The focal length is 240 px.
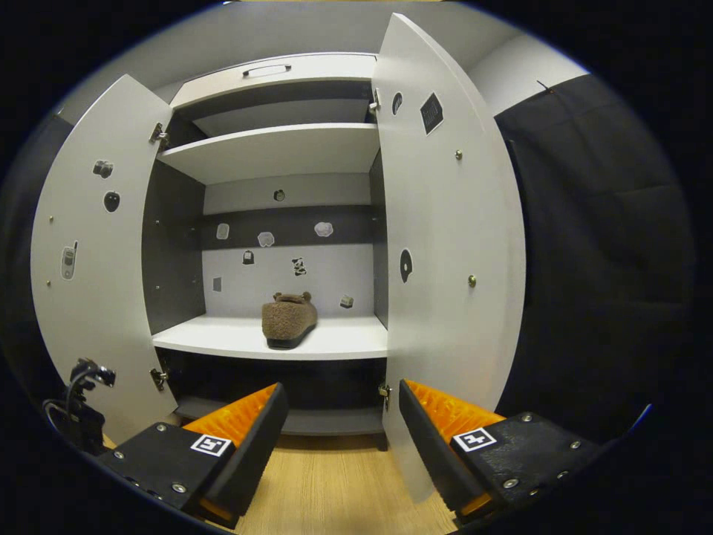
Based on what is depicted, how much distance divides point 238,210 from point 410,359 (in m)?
0.647

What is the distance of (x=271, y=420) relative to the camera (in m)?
0.104

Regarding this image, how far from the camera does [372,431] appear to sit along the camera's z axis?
40.9 cm

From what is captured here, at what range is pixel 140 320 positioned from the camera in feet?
1.079

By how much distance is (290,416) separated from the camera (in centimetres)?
44.4

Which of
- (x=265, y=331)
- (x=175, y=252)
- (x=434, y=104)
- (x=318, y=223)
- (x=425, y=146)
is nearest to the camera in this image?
(x=434, y=104)

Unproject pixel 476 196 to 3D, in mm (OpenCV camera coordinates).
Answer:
(83, -55, 143)

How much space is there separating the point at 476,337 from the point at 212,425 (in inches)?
6.90

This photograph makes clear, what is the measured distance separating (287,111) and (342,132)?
0.831 feet

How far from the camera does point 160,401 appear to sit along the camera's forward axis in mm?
316

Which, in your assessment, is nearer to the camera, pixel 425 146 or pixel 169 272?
pixel 425 146

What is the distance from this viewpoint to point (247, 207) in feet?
2.106

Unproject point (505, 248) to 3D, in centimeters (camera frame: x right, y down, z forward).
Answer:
(8.8, -1.3, 12.0)

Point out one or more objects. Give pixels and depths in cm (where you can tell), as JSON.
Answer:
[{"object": "shelf", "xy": [218, 338], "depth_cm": 43.2}, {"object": "open doors", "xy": [93, 261]}]

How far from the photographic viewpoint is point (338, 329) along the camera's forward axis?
532mm

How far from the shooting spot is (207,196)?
62.3 cm

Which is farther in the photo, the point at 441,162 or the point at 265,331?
the point at 265,331

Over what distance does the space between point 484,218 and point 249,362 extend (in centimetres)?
80.0
